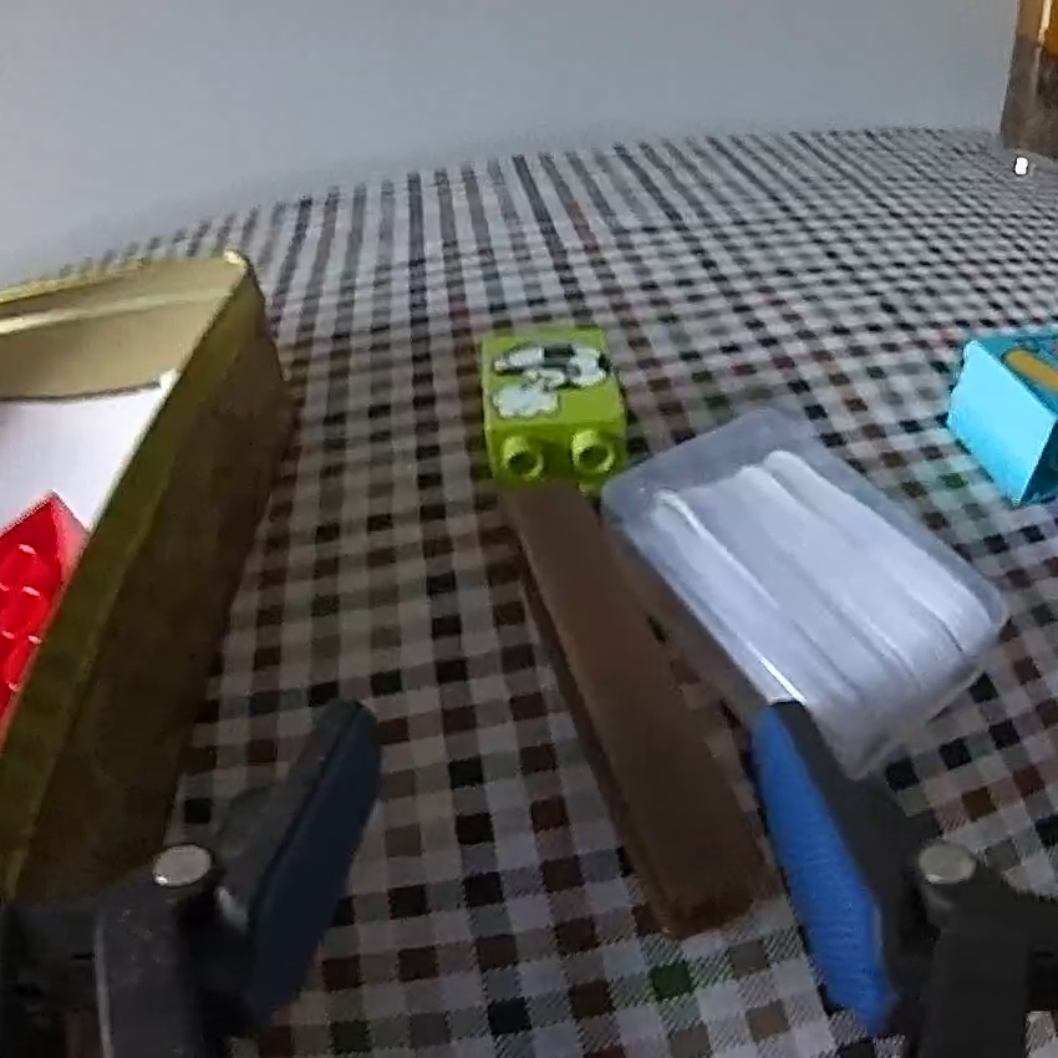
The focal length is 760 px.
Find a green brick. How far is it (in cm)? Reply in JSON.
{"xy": [554, 407], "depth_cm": 16.7}
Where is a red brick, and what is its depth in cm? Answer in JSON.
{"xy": [23, 606], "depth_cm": 13.2}
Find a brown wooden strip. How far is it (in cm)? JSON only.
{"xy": [639, 731], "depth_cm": 11.8}
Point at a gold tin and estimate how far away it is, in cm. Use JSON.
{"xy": [141, 544], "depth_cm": 12.8}
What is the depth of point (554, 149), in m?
0.374
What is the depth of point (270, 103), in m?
0.320
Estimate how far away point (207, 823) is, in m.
0.131
